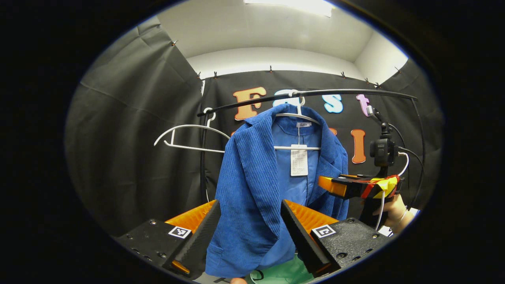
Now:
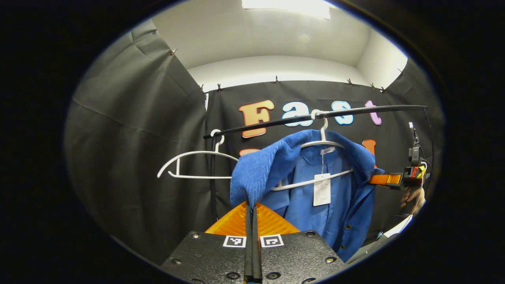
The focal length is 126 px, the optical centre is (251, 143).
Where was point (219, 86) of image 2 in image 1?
[215, 74]
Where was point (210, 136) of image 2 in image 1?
[203, 113]
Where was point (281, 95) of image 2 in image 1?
[273, 83]
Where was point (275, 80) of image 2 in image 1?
[270, 69]
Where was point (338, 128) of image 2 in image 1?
[326, 115]
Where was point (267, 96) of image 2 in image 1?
[260, 84]
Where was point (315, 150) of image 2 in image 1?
[290, 121]
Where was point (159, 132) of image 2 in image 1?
[157, 113]
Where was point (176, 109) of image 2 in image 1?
[174, 93]
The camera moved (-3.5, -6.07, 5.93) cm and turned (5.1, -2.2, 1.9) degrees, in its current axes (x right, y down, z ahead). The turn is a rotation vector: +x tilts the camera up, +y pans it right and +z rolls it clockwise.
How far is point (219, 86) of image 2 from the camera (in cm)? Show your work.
Match in image 1: (215, 74)
Lens distortion: too large to triangulate
Depth by eye ≈ 118.8 cm
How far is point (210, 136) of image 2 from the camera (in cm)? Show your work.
Match in image 1: (203, 113)
Lens distortion: too large to triangulate
Depth by eye ≈ 45.8 cm
